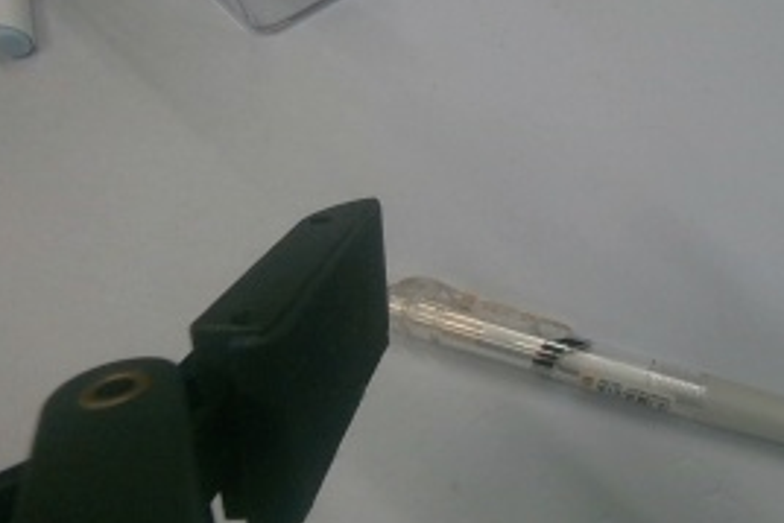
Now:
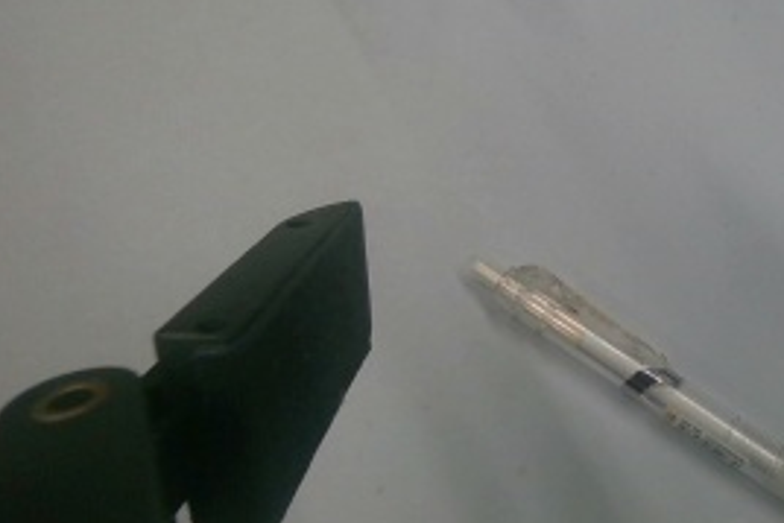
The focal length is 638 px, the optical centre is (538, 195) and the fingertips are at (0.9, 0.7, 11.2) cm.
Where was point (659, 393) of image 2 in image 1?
[569, 360]
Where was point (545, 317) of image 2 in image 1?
[436, 322]
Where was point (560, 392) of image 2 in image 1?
[473, 394]
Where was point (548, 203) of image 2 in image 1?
[416, 216]
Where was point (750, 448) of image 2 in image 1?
[672, 385]
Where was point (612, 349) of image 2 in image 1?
[512, 332]
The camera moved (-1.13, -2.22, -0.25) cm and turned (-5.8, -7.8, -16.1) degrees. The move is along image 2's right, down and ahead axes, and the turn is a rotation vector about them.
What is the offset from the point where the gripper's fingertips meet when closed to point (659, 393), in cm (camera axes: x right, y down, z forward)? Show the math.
In image 1: (569, 360)
Lens distortion: small
Corrected for the turn = (569, 360) rotated by (5.8, 7.8, 16.1) degrees = (617, 309)
Disparity in y = 309 - 393 = -84 px
Pixels from centre = 309 - 195 = 114 px
Depth = (focal length × move down - pixels from centre × move ahead) / disparity = (638 × (-2.22) - 114 × (-0.25)) / (-84) = (-1416.36 - (-28.5)) / (-84) = -1387.86 / (-84) = 16.5 cm
Right of the camera = (x - centre x) × depth / focal length = (659 - 538) × 16.5 / 638 = 3.1 cm
Down from the camera = (y - centre y) × depth / focal length = (393 - 195) × 16.5 / 638 = 5.1 cm
Offset = (right, down, depth) - fingertips = (3.1, 5.1, 16.5) - (0.9, 0.7, 11.2) = (2.2, 4.4, 5.3) cm
Between the fingers? no
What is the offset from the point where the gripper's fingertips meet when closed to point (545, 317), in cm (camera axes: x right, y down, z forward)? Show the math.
In image 1: (436, 322)
Lens distortion: small
Corrected for the turn = (436, 322) rotated by (5.8, 7.8, 16.1) degrees = (502, 235)
Disparity in y = 235 - 317 = -82 px
Pixels from centre = 235 - 195 = 40 px
Depth = (focal length × move down - pixels from centre × move ahead) / disparity = (638 × (-2.22) - 40 × (-0.25)) / (-82) = (-1416.36 - (-10)) / (-82) = -1406.36 / (-82) = 17.2 cm
Right of the camera = (x - centre x) × depth / focal length = (545 - 538) × 17.2 / 638 = 0.2 cm
Down from the camera = (y - centre y) × depth / focal length = (317 - 195) × 17.2 / 638 = 3.3 cm
Offset = (right, down, depth) - fingertips = (0.2, 3.3, 17.2) - (0.9, 0.7, 11.2) = (-0.7, 2.6, 6.0) cm
Between the fingers? no
